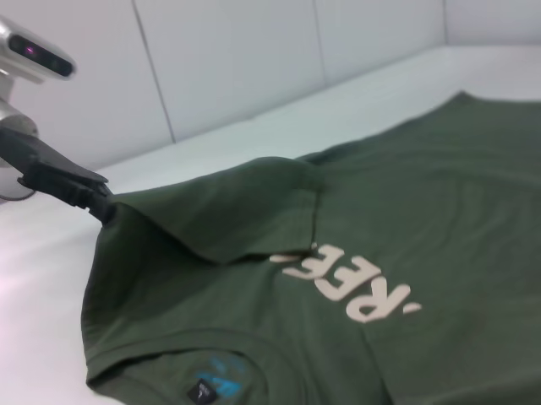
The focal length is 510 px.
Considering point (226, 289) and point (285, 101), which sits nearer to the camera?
point (226, 289)

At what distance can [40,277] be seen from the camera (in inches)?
22.29

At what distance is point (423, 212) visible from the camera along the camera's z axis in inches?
20.33

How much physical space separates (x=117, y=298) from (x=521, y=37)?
103.9cm

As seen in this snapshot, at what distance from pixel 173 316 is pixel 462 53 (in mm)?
965

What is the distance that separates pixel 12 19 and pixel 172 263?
20.20 inches

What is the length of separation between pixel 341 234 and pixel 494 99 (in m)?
0.454

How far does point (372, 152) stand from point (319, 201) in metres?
0.160

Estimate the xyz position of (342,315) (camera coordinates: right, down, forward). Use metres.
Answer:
(0.052, 0.086, 0.398)

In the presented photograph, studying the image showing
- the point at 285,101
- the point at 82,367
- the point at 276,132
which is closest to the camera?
the point at 82,367

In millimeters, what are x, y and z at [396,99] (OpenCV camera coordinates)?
(218, -192, 930)

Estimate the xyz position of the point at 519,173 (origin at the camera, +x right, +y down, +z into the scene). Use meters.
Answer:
(0.262, -0.034, 0.555)

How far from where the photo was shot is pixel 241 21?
96.7 centimetres

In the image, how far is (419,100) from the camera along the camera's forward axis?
88.8cm

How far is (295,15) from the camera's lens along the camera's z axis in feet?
3.379

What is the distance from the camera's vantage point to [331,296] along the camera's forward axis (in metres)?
0.421

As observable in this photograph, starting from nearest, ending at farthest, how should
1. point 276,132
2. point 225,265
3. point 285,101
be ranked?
1. point 225,265
2. point 276,132
3. point 285,101

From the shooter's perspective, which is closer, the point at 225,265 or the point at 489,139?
the point at 225,265

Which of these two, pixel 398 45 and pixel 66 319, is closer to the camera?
pixel 66 319

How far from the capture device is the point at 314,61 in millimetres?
1083

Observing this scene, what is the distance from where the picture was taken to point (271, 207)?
567 millimetres

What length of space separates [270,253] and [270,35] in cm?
62.8

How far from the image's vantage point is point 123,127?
902mm
